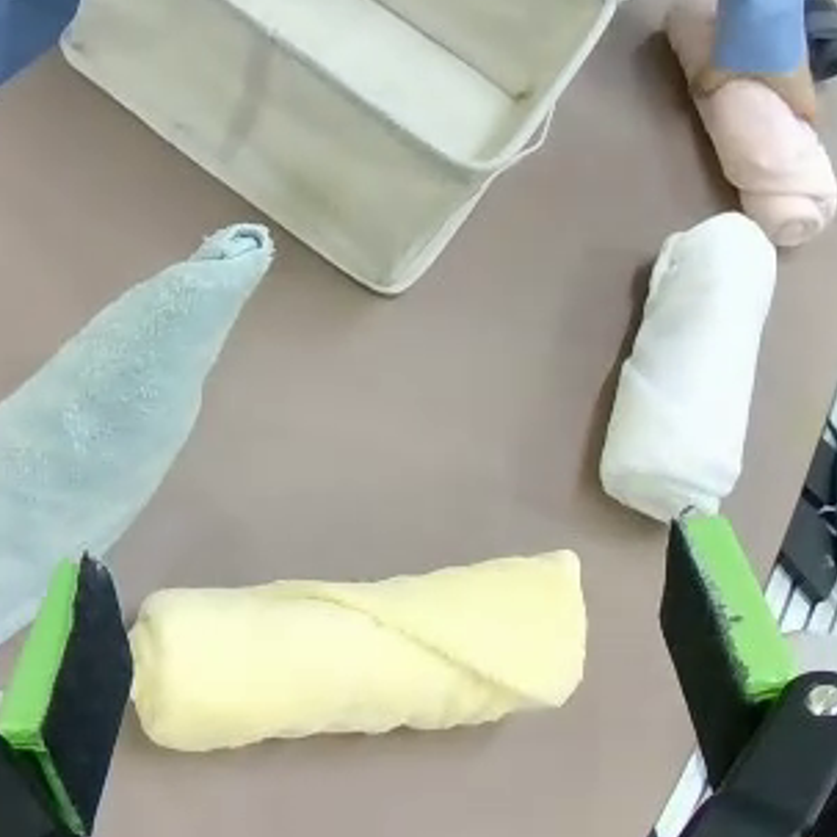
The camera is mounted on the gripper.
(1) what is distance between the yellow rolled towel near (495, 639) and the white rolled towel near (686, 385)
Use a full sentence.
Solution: The white rolled towel near (686, 385) lies at a distance from the yellow rolled towel near (495, 639) of about 8.3 inches.
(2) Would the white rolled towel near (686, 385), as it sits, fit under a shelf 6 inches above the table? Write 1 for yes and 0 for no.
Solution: 1
